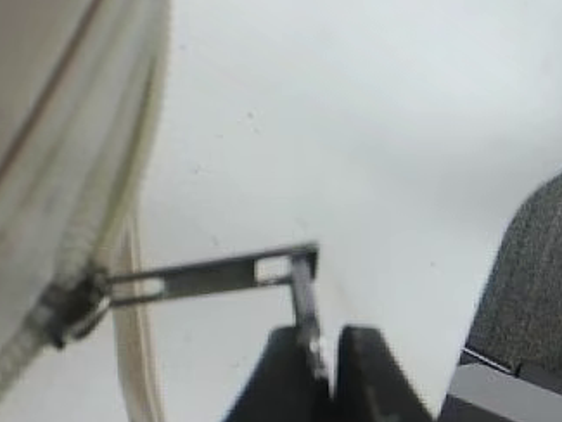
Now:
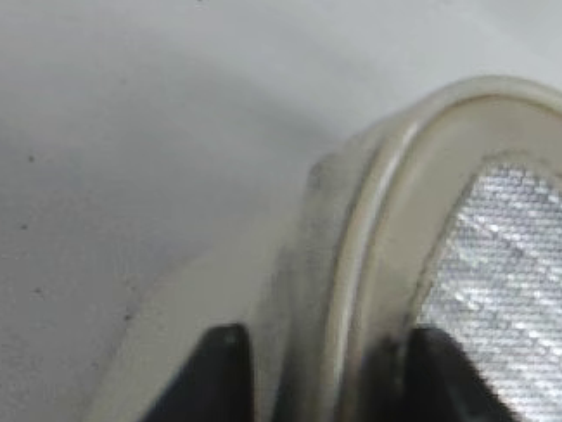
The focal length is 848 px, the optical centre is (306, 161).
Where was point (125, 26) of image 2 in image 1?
out of view
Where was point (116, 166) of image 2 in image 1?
out of view
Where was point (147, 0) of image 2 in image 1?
out of view
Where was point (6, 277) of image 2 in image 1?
out of view
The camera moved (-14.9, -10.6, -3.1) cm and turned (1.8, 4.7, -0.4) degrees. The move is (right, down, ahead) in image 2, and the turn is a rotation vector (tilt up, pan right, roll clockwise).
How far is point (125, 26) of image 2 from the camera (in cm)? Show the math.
In image 1: out of view, so can't triangulate
Depth ≈ 26.9 cm
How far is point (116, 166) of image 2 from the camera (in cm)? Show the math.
In image 1: out of view, so can't triangulate
Depth ≈ 25.7 cm
